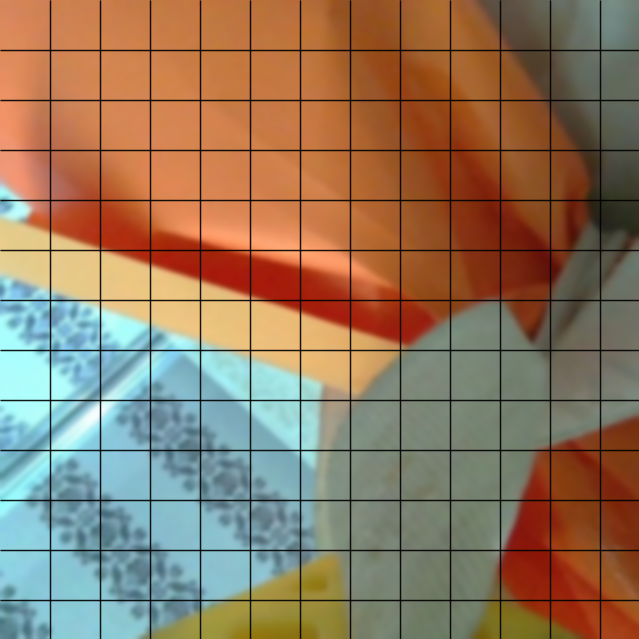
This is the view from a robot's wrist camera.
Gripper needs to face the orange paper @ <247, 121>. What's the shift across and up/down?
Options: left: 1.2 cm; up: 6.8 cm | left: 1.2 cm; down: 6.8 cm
left: 1.2 cm; up: 6.8 cm
